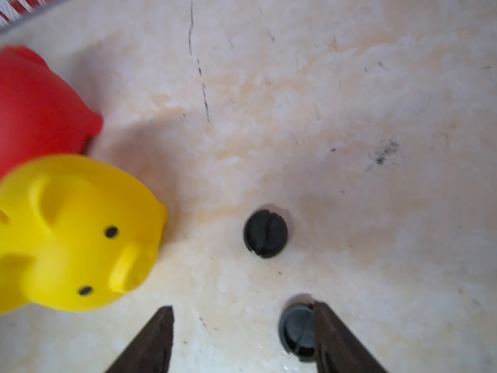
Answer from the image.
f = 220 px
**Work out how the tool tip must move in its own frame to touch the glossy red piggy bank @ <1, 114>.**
Left: 7.8 inches; up: 2.4 inches; forward: 5.0 inches.

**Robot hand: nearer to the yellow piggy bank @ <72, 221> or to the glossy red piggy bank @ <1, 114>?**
The yellow piggy bank.

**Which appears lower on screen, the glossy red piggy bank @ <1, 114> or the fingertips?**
The fingertips.

